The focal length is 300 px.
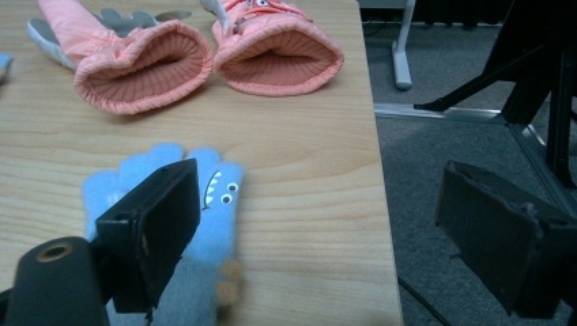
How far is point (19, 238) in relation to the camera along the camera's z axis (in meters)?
0.147

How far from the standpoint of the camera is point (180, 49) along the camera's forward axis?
22.4 cm

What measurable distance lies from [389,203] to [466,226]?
0.880m

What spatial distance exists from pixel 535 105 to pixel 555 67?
0.197 meters

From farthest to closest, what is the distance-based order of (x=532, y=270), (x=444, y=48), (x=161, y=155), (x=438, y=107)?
1. (x=444, y=48)
2. (x=438, y=107)
3. (x=161, y=155)
4. (x=532, y=270)

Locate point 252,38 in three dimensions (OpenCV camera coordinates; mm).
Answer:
(-24, -88, 206)

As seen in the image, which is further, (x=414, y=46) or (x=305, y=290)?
(x=414, y=46)

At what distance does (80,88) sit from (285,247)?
0.167 meters

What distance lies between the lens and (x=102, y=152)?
193 millimetres

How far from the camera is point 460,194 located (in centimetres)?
8.4

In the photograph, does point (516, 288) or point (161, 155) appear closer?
point (516, 288)

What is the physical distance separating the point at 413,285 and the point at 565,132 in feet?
2.367

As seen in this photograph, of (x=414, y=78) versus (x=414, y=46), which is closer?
(x=414, y=78)

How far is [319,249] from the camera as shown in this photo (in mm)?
137

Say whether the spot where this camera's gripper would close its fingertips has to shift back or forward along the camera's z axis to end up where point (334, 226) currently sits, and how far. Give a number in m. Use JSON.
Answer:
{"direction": "forward", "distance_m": 0.034}

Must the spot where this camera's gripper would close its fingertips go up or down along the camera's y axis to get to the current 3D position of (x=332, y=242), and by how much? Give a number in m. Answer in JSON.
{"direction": "down", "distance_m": 0.029}

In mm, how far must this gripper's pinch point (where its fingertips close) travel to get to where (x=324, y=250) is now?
41

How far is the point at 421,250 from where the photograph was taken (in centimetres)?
79.3

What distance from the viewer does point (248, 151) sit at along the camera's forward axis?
189 mm

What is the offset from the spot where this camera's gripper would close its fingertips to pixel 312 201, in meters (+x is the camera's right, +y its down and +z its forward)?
(0.004, 0.012, 0.045)

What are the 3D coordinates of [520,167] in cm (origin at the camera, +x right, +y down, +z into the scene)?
(79.9, 1.4, 100.3)

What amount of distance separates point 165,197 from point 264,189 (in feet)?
0.309

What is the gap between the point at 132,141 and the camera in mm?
201

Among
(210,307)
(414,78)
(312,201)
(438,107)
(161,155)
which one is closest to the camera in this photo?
(210,307)

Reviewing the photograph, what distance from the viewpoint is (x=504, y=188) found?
0.074 meters

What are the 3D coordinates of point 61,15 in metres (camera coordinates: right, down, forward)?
(-0.187, -0.124, 0.244)

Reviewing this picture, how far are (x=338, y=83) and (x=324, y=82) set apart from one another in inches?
0.79
